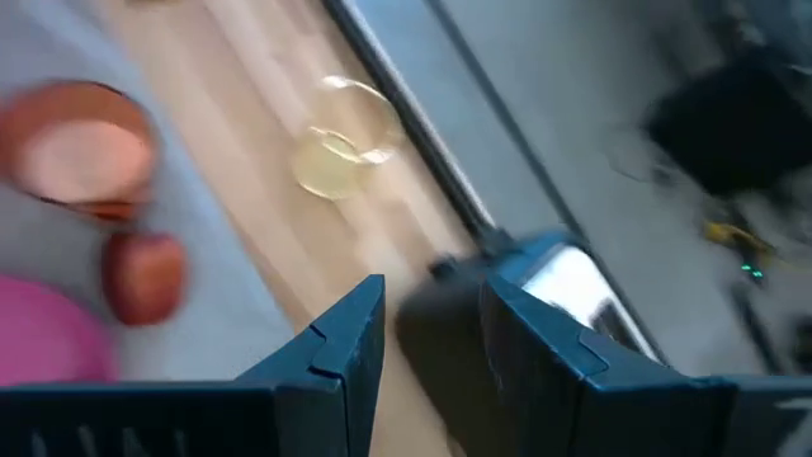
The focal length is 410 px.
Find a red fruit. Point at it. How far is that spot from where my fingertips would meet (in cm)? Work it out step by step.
Where the fingertips would meet: pixel (443, 297), depth ≈ 10.9 cm
Red fruit: pixel (145, 268), depth ≈ 30.5 cm
Ahead = object depth − fingertip depth = 30.5 − 10.9 = 19.6 cm
Right of the fingertips ≈ -20.3 cm
Down from the fingertips ≈ 1.2 cm
Total distance = √(ahead² + right² + down²) = √(19.6² + (-20.3)² + 1.2²) = 28.2 cm
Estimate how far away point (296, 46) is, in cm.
47.9
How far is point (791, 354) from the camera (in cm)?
208.3
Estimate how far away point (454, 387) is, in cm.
36.8
